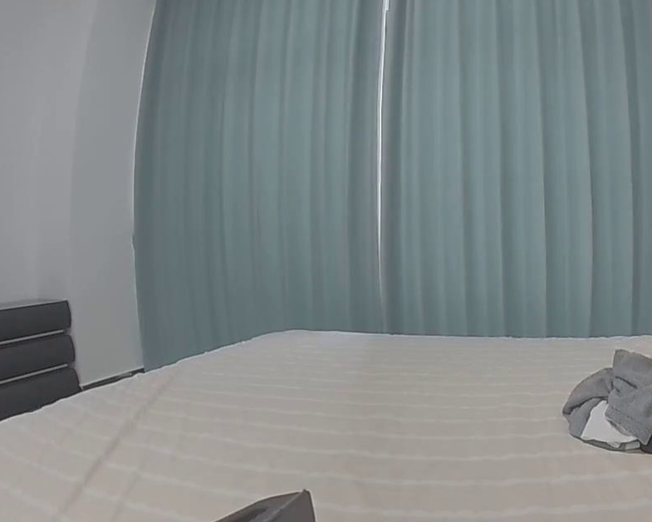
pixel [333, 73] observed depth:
7.2 feet.
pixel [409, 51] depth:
6.6 feet.
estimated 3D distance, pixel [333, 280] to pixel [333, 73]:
3.4 feet.
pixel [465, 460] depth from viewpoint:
2.0 feet.
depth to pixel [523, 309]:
5.8 feet.
